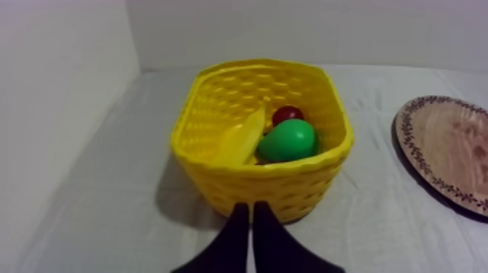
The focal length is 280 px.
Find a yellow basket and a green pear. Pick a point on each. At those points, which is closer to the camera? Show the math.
Yellow basket: pixel (218, 174), depth ~ 24.4 cm
Green pear: pixel (289, 140), depth ~ 33.9 cm
Comparison: 24.4 < 33.9
Closer: yellow basket
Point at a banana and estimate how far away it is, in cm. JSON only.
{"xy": [240, 138], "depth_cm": 38.6}
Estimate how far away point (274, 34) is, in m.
0.614
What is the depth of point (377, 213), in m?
0.300
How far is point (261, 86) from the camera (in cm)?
42.0
